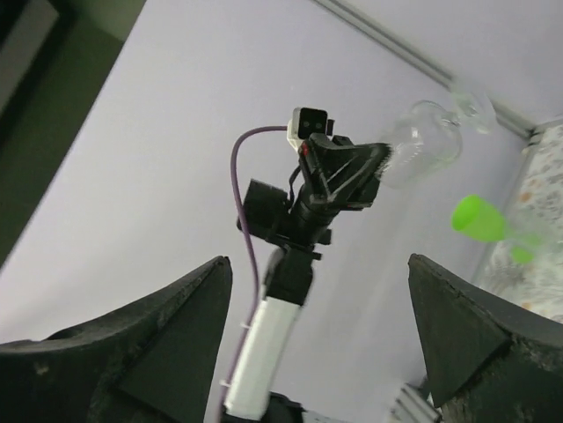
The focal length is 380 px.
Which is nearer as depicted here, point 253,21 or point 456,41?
point 456,41

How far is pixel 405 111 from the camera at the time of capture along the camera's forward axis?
2.970 ft

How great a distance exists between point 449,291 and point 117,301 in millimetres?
858

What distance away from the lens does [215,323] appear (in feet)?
0.42

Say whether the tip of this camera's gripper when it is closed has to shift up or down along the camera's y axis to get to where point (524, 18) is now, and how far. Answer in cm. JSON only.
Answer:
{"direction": "up", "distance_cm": 36.4}

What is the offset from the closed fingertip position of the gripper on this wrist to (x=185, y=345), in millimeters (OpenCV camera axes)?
(-40, 15, -46)

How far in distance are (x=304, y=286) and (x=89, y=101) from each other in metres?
2.27

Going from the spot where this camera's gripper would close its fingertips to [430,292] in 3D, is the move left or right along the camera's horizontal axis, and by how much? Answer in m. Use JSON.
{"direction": "right", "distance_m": 0.032}

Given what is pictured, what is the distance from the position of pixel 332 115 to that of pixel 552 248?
542mm

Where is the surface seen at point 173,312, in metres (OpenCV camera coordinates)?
(-0.026, 0.025, 0.095)

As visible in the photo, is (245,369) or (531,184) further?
(531,184)

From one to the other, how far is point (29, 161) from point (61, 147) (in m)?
0.18

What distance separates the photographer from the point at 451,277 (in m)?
0.11

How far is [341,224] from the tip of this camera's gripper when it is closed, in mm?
758

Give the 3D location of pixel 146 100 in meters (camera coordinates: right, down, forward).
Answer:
(-0.283, -0.236, 0.840)

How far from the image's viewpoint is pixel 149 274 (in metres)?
0.85

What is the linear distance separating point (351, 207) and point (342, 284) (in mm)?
502

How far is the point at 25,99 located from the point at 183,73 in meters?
1.89

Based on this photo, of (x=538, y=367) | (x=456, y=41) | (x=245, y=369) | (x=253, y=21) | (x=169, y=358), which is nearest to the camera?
(x=538, y=367)

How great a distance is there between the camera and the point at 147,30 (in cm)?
83.6

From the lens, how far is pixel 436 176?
36.26 inches

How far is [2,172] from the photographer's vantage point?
229.5 cm

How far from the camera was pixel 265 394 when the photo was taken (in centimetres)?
53.4

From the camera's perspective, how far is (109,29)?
2.31 metres

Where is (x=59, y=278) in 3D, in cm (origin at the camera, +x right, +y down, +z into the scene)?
(-45.6, 13.9, 83.0)

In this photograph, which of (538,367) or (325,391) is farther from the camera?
(325,391)

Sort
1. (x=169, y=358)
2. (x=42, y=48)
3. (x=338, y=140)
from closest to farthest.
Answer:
(x=169, y=358) → (x=338, y=140) → (x=42, y=48)
